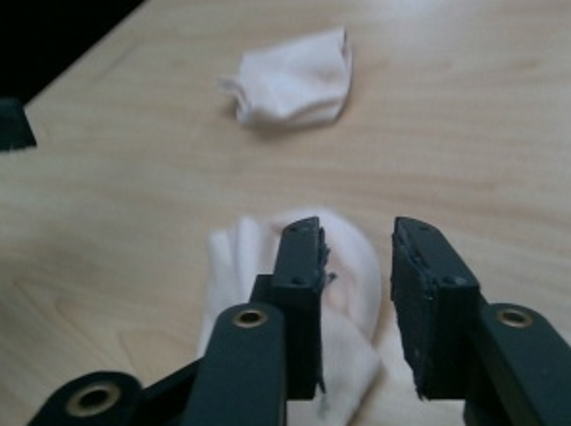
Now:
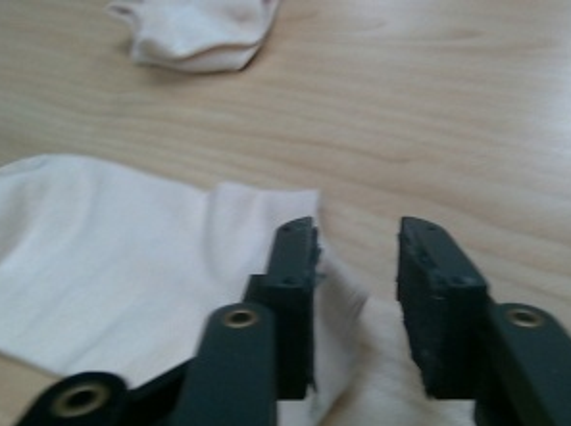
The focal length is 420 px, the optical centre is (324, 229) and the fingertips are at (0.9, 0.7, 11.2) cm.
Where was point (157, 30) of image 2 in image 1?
[261, 97]
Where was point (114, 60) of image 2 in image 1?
[222, 125]
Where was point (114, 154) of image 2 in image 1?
[242, 204]
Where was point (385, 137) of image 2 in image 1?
[471, 167]
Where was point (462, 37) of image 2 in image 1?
[524, 69]
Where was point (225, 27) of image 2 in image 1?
[316, 87]
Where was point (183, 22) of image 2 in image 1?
[280, 87]
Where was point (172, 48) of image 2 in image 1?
[276, 112]
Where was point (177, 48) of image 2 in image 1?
[281, 111]
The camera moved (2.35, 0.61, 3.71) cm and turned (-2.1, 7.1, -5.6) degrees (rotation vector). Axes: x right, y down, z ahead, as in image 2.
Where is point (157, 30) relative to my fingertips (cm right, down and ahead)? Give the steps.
Same point in image 1: (261, 97)
Lens distortion: small
Without the rotation = (261, 97) rotated by (2.1, -7.1, 5.6) degrees = (220, 68)
Disparity in x = 220 - 157 = 63 px
Pixels from centre = 220 - 324 = -104 px
Depth = (focal length * move right - pixels from centre * move ahead) / disparity = (420 * 2.35 - (-104) * 3.71) / 63 = (987 - (-385.84)) / 63 = 1372.84 / 63 = 21.8 cm
Right of the camera ≈ -8.7 cm
Down from the camera ≈ -10.5 cm
From the fingertips = (right, down, depth) - fingertips = (-8.7, -10.5, 21.8) - (0.9, 0.7, 11.2) = (-9.6, -11.2, 10.6) cm
If I closed now, would that point be between the fingertips? no
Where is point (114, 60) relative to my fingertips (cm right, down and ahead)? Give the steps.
Same point in image 1: (222, 125)
Lens distortion: small
Without the rotation = (222, 125) rotated by (2.1, -7.1, 5.6) degrees = (176, 92)
Disparity in x = 176 - 114 = 62 px
Pixels from centre = 176 - 324 = -148 px
Depth = (focal length * move right - pixels from centre * move ahead) / disparity = (420 * 2.35 - (-148) * 3.71) / 62 = (987 - (-549.08)) / 62 = 1536.08 / 62 = 24.8 cm
Right of the camera ≈ -12.5 cm
Down from the camera ≈ -10.1 cm
From the fingertips = (right, down, depth) - fingertips = (-12.5, -10.1, 24.8) - (0.9, 0.7, 11.2) = (-13.4, -10.8, 13.6) cm
If I closed now, would that point be between the fingertips? no
